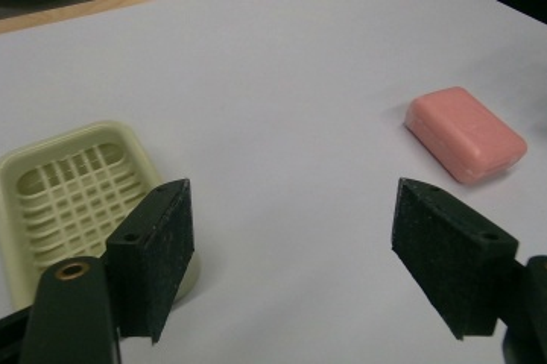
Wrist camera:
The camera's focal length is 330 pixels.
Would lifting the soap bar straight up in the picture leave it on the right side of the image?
Yes

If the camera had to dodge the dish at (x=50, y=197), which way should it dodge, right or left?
Right

